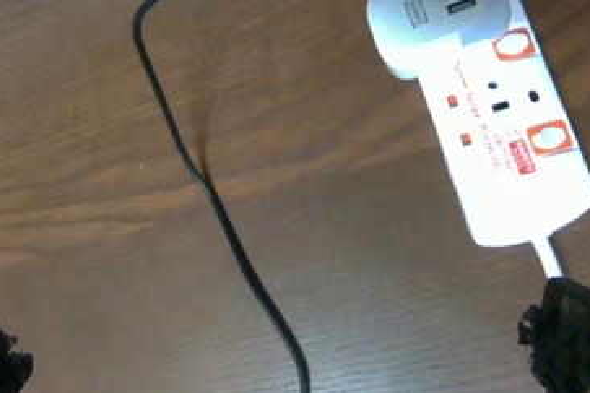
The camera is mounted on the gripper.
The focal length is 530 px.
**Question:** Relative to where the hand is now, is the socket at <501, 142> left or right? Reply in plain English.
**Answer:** Relative to the end effector, the socket at <501, 142> falls on the right.

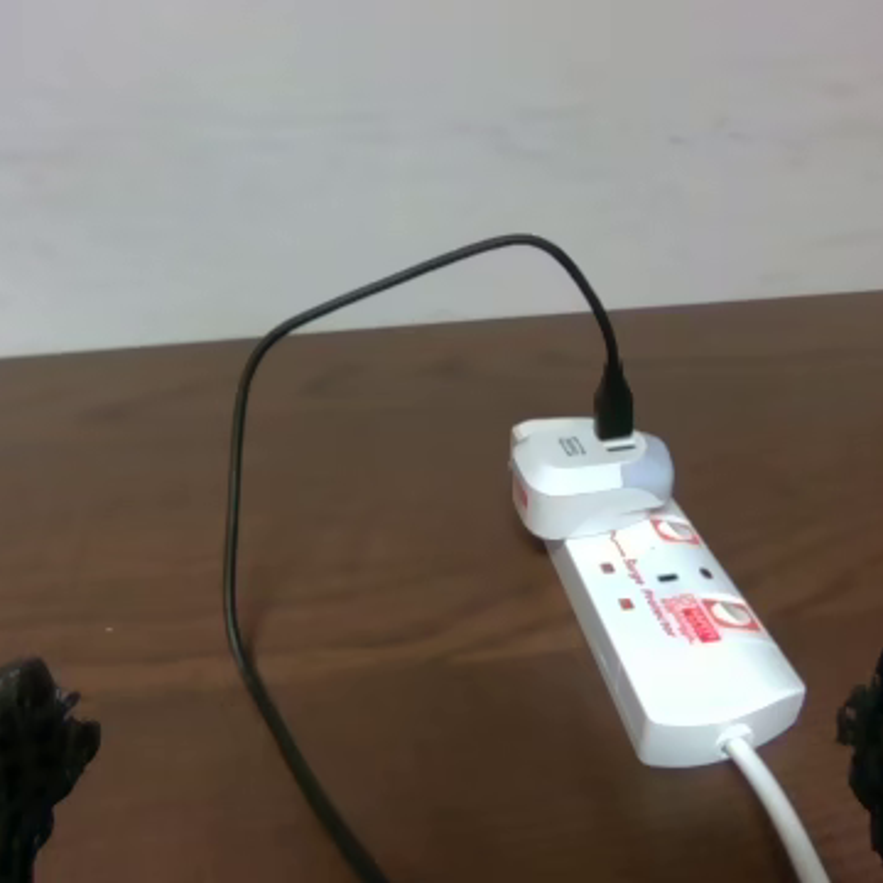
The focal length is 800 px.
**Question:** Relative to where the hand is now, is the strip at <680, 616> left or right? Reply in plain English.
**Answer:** Relative to the end effector, the strip at <680, 616> falls on the right.

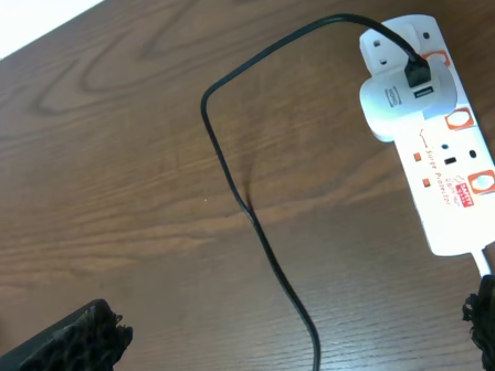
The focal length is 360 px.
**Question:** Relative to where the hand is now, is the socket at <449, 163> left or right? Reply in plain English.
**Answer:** Relative to the end effector, the socket at <449, 163> falls on the right.

